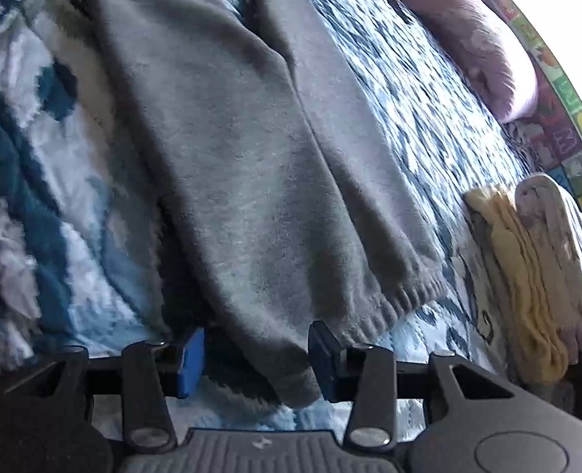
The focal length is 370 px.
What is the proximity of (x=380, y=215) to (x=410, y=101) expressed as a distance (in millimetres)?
313

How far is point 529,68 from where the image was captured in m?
1.216

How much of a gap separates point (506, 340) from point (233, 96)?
0.414 metres

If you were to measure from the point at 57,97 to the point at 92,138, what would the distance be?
0.101 feet

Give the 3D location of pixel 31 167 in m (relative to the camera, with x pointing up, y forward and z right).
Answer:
(0.030, 0.130, -0.110)

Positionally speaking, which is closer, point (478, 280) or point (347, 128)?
point (347, 128)

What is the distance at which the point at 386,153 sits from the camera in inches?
11.59

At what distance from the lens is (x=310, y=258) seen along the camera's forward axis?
0.627 feet

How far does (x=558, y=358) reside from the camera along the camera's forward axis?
356 millimetres

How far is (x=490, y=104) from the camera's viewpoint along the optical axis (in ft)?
3.625

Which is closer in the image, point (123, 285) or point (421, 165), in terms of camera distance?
point (123, 285)

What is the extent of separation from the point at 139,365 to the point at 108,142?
12.1cm

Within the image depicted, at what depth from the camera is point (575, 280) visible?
362mm

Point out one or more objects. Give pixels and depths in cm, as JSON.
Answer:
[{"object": "gray sweater", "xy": [243, 162], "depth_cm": 18.6}]

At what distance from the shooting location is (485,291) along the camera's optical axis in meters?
0.394

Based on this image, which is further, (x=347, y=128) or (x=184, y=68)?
(x=347, y=128)

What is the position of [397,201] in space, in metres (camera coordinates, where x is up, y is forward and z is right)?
(0.026, 0.272, 0.080)

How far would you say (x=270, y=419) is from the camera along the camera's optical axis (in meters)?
0.154
